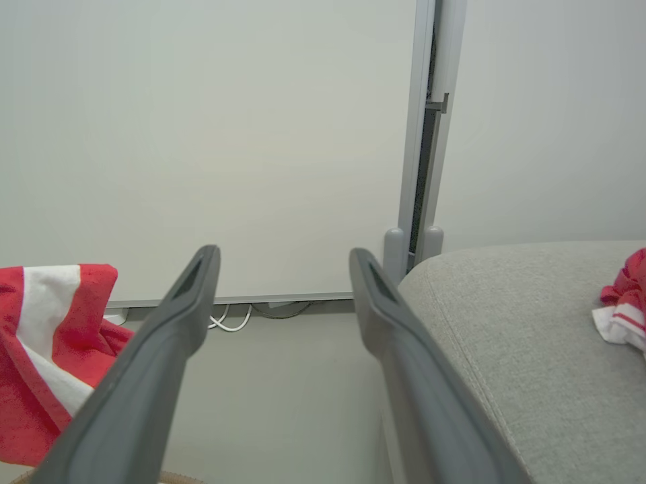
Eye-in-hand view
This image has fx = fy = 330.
The estimated depth of point [561, 115] from the camera is 24.4 inches.
The actual distance between point [130, 188] and point [561, 115] is close to 32.5 inches.
From the lens, point [19, 112] is about 21.4 inches away.
Of point [480, 195] and point [280, 326], the one in front from the camera's view is point [480, 195].
Along the camera's viewing axis, point [641, 136] is 25.3 inches out.
Of point [130, 188] and point [263, 447], the lower depth value goes to point [263, 447].
